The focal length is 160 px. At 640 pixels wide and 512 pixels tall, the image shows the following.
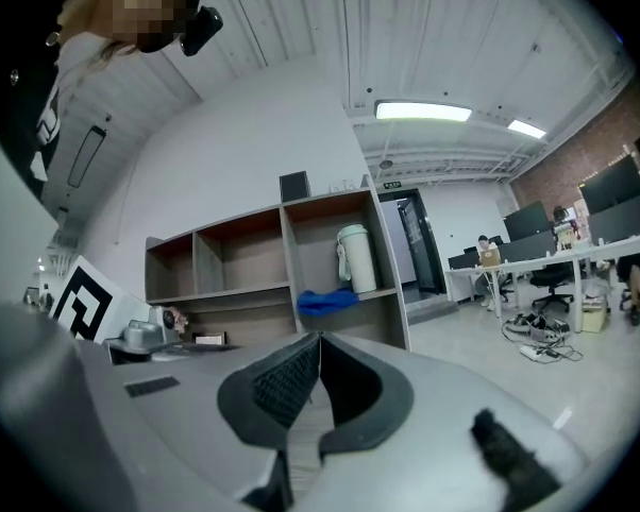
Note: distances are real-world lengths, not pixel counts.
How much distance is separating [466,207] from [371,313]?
13.444ft

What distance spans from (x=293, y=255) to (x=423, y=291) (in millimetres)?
3810

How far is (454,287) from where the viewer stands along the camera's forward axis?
262.6cm

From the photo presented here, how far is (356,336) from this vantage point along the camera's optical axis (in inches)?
18.56

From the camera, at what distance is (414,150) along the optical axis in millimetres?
2034

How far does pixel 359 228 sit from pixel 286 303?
32.0cm

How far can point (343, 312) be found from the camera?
490mm

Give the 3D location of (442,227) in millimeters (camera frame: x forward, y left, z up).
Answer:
(2882, -2590, 593)

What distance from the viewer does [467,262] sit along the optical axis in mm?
2121

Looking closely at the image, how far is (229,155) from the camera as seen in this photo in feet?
2.16

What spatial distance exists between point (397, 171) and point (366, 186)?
3.06 metres

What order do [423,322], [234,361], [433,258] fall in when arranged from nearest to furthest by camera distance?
[234,361] < [423,322] < [433,258]

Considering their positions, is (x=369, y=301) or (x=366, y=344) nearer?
(x=366, y=344)

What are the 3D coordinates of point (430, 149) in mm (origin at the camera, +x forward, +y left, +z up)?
(2004, -1775, 1726)

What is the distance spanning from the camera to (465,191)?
2.83 meters

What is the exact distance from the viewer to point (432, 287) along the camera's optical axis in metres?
3.00

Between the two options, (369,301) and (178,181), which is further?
(178,181)

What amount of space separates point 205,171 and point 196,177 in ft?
0.22

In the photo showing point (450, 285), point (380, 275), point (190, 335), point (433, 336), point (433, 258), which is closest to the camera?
point (380, 275)

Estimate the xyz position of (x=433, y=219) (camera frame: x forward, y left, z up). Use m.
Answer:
(2.946, -2.395, 0.776)

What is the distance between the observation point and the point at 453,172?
104.31 inches

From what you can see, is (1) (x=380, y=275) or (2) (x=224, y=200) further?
(2) (x=224, y=200)

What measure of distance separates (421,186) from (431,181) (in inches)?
9.91
